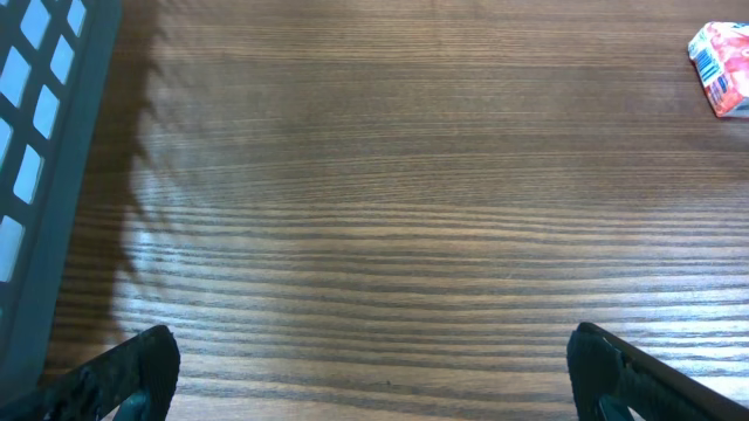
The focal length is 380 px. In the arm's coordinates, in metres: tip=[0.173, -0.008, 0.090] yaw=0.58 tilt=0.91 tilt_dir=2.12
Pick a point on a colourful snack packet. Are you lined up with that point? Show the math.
Colourful snack packet: at (719, 46)
Going straight down, the gripper lands at: (365, 371)
Error right in the image ≈ 0.257 m
Error up in the image ≈ 0.220 m
Image right, in the arm's axes = (cos(yaw), sin(yaw)) = (cos(0.58), sin(0.58)) = (0.836, 0.548)
Image up, in the arm's axes = (-sin(yaw), cos(yaw)) = (-0.548, 0.836)
Move = error right * image right + error up * image up = 0.257 * (0.836, 0.548) + 0.220 * (-0.548, 0.836) = (0.094, 0.325) m
New position = tip + move = (0.173, -0.008) + (0.094, 0.325) = (0.267, 0.317) m
Length of the move = sqrt(0.094^2 + 0.325^2) = 0.338 m
Lined up (within 0.02 m)? 0.338 >= 0.02, so no
